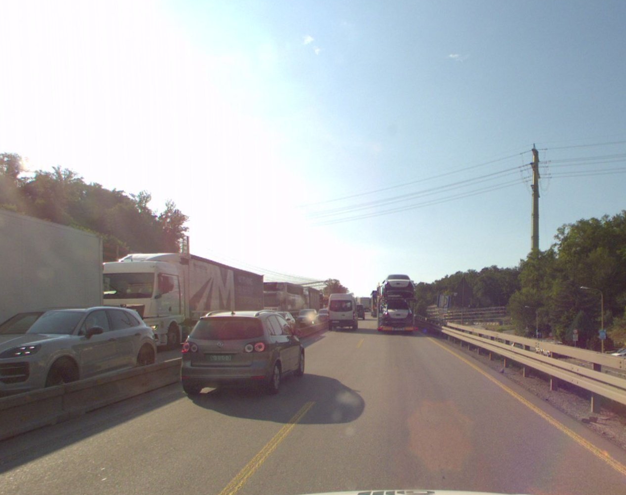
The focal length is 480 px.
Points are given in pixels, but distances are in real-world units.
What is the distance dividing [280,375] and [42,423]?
3947 millimetres

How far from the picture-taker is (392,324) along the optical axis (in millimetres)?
30146

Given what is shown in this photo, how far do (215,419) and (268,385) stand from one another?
1628 mm

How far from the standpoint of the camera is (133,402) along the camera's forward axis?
28.3 ft

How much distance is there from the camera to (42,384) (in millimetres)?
8590

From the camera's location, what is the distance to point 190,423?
22.6ft

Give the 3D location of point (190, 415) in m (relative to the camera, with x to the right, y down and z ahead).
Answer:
(-1.80, 2.52, 7.42)

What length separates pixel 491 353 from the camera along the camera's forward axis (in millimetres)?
14588

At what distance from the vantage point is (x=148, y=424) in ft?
22.5

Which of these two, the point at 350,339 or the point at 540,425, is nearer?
the point at 540,425

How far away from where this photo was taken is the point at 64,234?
14.7 m

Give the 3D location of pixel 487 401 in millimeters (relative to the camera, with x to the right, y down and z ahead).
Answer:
(2959, 2534, 7490)

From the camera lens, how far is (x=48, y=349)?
28.7ft

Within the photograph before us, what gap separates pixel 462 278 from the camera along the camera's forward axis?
22.7 meters

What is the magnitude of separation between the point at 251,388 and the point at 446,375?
16.8 ft

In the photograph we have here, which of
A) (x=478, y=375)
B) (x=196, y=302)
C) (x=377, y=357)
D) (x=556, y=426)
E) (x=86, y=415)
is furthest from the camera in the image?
(x=196, y=302)

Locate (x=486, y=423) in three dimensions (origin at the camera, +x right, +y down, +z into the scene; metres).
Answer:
(2.41, 2.38, 6.12)

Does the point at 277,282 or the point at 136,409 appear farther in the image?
the point at 277,282

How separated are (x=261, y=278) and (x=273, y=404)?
88.0 ft

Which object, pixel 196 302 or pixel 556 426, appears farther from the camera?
pixel 196 302

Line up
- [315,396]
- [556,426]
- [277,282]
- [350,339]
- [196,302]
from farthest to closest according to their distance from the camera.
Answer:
[277,282] → [350,339] → [196,302] → [315,396] → [556,426]

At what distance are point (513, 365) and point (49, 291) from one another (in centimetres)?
1281

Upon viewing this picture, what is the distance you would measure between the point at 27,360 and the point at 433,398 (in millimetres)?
6758
